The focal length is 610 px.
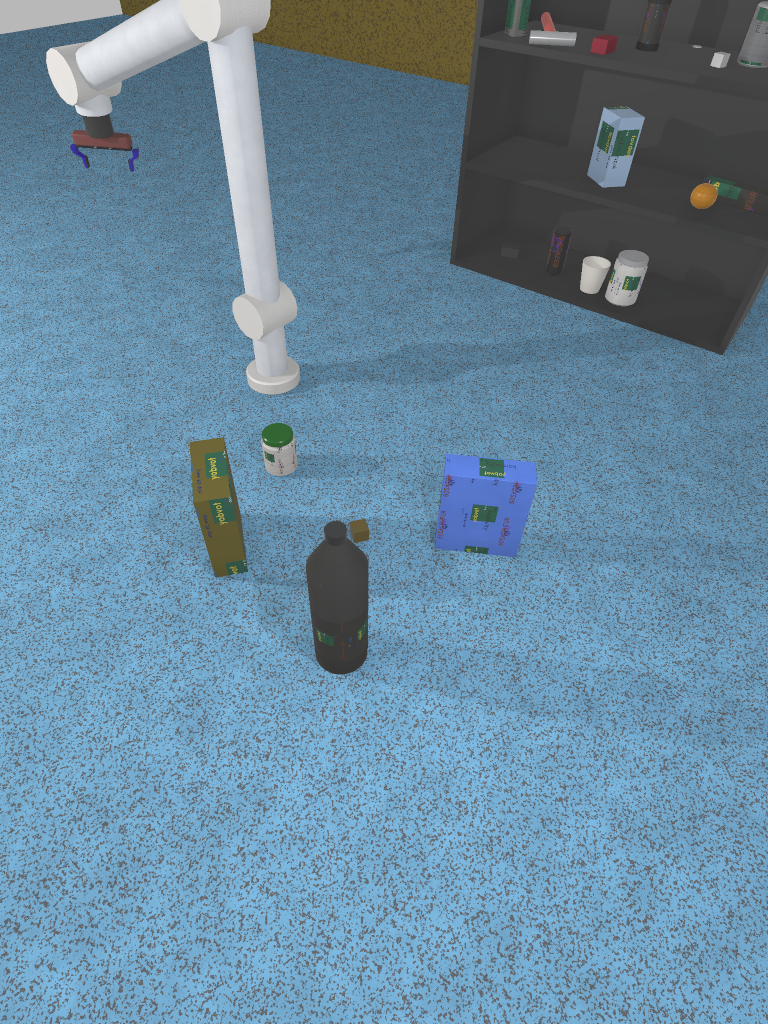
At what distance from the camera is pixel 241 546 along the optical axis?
1.081m

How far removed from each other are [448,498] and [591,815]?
0.531 metres

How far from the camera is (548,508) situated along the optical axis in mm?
1265

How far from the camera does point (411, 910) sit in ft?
2.566

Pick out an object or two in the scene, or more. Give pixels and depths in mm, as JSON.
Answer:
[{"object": "block", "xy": [359, 530], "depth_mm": 1172}, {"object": "bottle", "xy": [338, 601], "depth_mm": 847}]

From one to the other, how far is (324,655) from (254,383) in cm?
77.8

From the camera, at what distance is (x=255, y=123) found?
43.58 inches

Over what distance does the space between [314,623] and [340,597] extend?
107 mm

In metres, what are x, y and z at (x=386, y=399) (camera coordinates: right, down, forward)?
(0.006, -0.275, 1.500)

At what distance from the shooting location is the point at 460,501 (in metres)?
1.082

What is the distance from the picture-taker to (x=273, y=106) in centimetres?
312.1

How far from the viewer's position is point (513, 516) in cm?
109.3

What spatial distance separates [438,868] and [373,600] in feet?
1.427

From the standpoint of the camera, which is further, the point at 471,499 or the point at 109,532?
the point at 109,532

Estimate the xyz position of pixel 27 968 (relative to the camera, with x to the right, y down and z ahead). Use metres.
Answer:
(-0.426, 0.545, 0.732)

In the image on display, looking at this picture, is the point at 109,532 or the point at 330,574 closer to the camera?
the point at 330,574

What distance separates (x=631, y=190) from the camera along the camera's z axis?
64.99 inches
